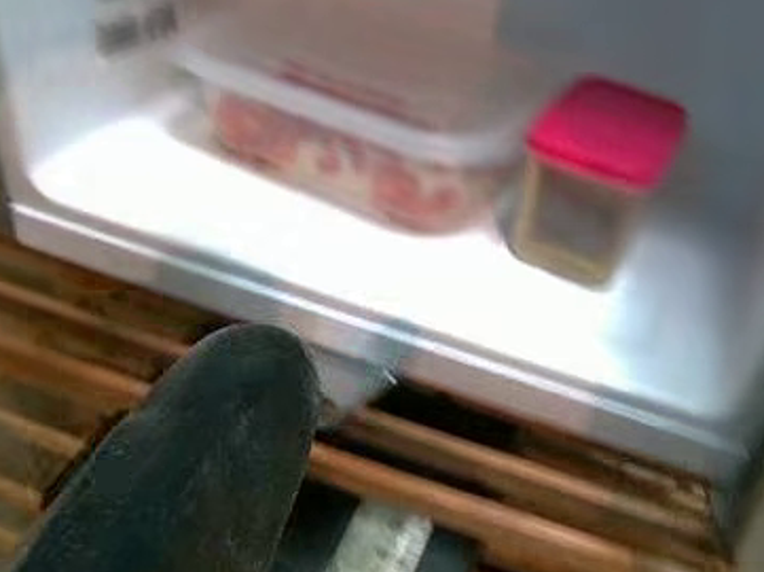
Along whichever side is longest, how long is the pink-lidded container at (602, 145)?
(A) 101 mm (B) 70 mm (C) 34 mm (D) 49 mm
A

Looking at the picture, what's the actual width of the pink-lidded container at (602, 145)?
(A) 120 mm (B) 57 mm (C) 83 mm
B

